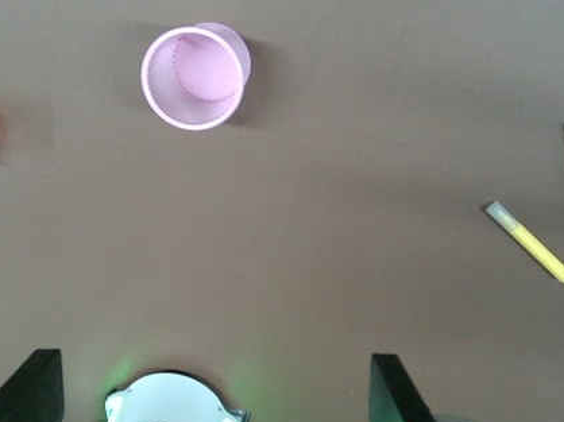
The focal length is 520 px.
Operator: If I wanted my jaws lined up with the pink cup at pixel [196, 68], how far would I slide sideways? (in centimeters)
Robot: 4.5 centimeters left.
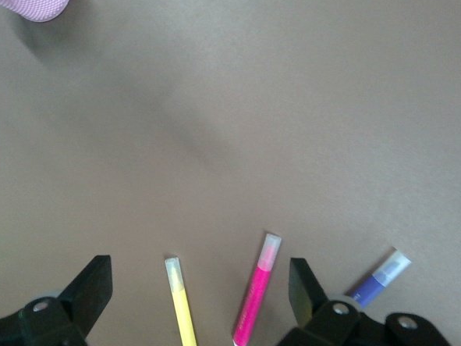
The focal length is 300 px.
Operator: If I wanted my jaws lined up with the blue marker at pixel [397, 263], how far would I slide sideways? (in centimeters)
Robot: 18.1 centimeters right.
